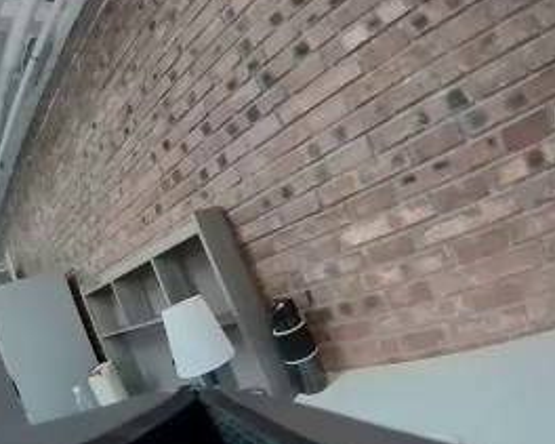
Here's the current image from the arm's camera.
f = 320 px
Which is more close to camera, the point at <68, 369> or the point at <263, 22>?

The point at <263, 22>

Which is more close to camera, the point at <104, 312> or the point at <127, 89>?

The point at <127, 89>

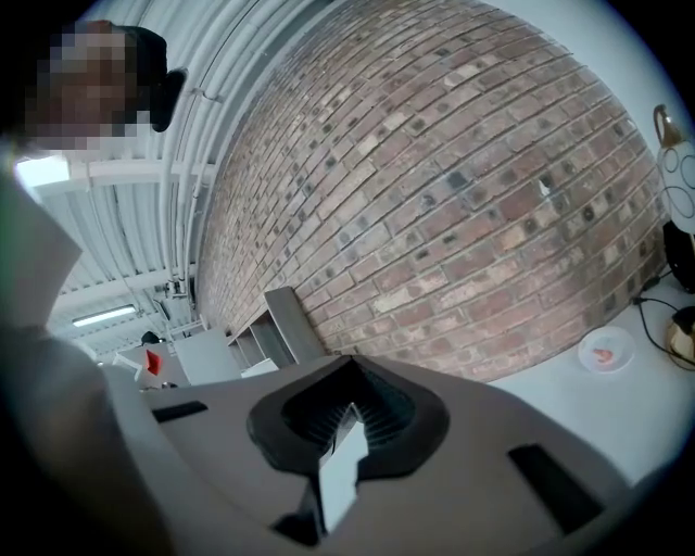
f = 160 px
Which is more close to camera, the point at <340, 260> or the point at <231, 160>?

The point at <340, 260>

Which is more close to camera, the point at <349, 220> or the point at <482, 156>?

The point at <482, 156>

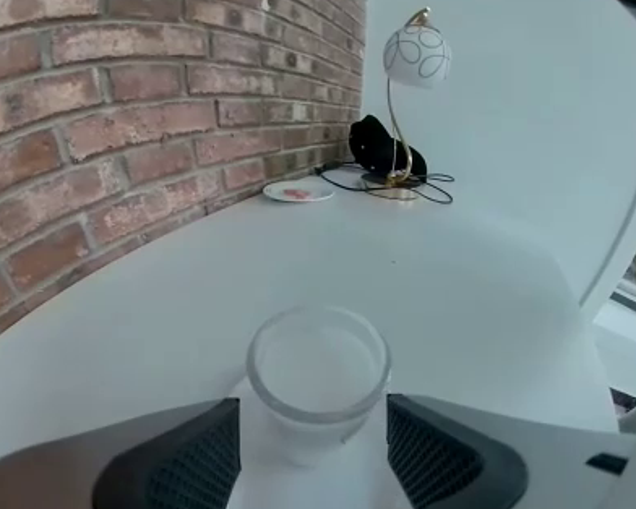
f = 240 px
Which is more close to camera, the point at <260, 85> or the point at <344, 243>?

The point at <344, 243>

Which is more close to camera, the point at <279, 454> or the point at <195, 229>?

The point at <279, 454>

